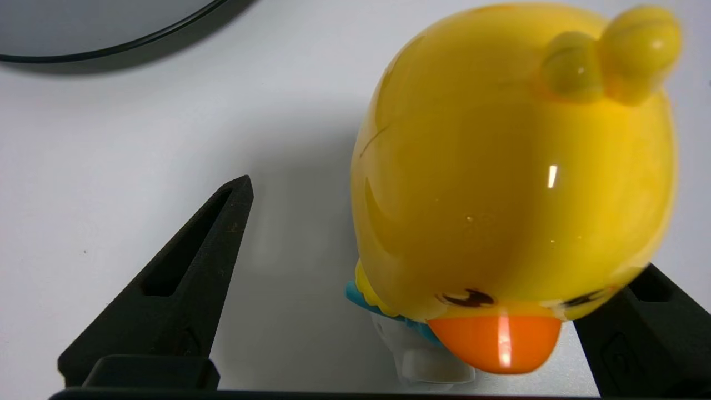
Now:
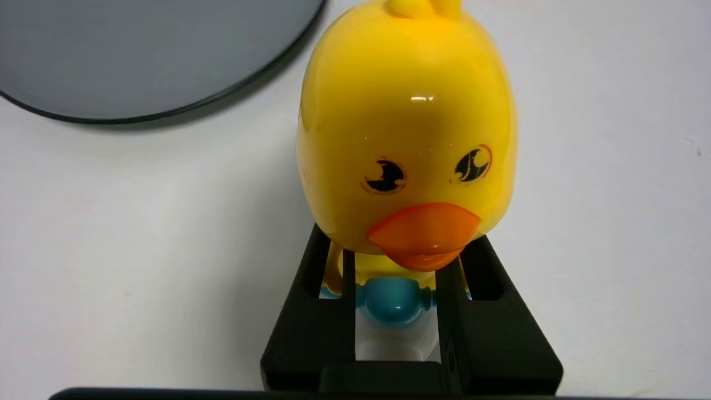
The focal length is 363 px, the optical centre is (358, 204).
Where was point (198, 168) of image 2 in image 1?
[161, 113]
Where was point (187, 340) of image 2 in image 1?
hidden
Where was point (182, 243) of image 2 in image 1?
[145, 195]
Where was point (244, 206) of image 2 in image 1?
[213, 153]
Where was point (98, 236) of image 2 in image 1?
[50, 189]
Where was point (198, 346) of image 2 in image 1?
hidden
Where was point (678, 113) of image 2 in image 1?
[695, 44]
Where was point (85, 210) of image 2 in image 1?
[34, 161]
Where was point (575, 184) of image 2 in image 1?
hidden
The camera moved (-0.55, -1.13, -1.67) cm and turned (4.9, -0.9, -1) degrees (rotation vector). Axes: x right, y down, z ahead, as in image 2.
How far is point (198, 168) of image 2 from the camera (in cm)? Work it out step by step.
Same point in image 1: (161, 113)
Lens distortion: small
Corrected for the turn = (161, 113) rotated by (-4.9, 0.9, 1) degrees = (173, 143)
Disparity in x = 173 - 198 = -25 px
Pixels from centre = 173 - 358 = -185 px
Depth = (focal length * move right - pixels from centre * move ahead) / disparity = (363 * (-0.55) - (-185) * (-1.67)) / (-25) = (-199.65 - 308.95) / (-25) = -508.6 / (-25) = 20.3 cm
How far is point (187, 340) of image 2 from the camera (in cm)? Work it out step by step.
Same point in image 1: hidden, so can't triangulate
Depth ~ 16.0 cm
